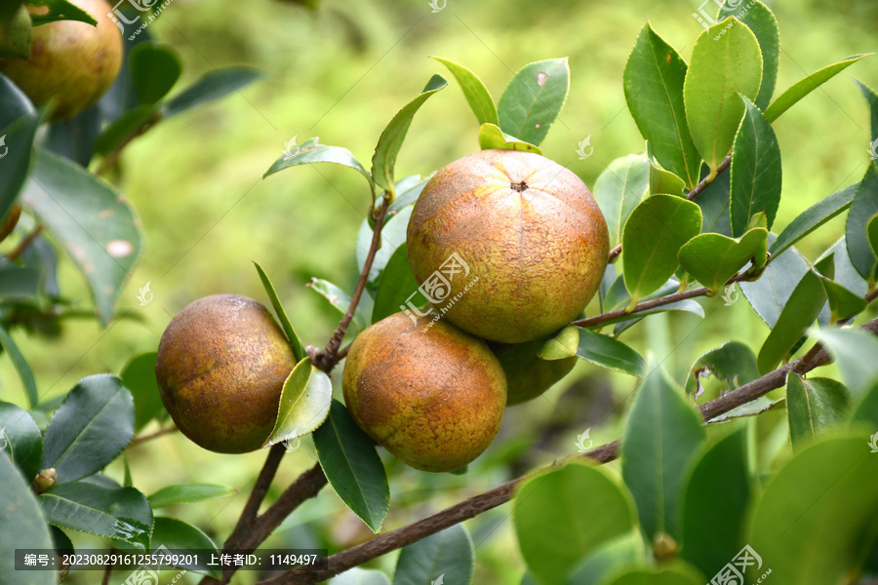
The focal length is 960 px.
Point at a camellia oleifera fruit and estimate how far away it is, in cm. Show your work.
Position in the image: (508, 244)
Endpoints: (419, 201), (596, 287)
Size in the image = sqrt((596 - 419)**2 + (287 - 201)**2) = 197 px
True size ~ 4.6 cm
Distance from the camera = focal length * true size / size in the image = 960 * 4.6 / 197 = 22.4 cm
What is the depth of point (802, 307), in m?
0.233
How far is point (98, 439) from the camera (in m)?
0.257
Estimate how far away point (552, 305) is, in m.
0.225
